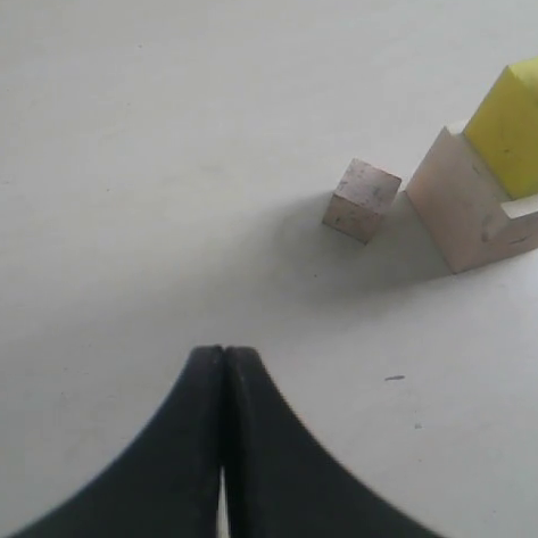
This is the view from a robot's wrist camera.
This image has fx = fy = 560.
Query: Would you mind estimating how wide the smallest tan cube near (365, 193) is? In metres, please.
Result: Maybe 0.038 metres.
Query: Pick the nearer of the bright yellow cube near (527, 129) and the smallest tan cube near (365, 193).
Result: the bright yellow cube
